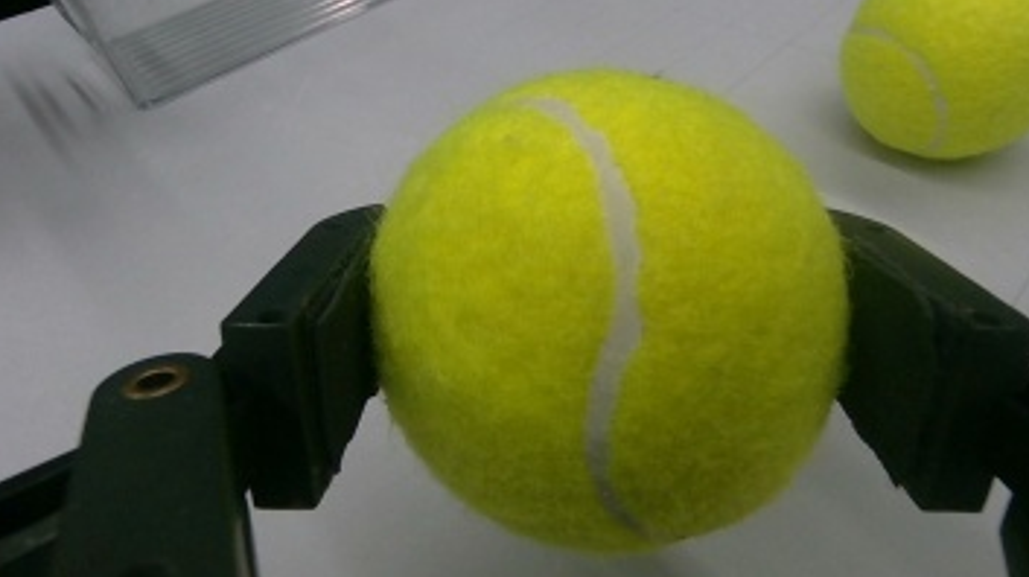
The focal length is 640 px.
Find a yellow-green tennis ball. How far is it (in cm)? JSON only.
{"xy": [610, 275], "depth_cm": 5.5}
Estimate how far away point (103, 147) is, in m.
0.27
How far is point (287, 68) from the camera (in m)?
0.31
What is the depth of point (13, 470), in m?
0.16
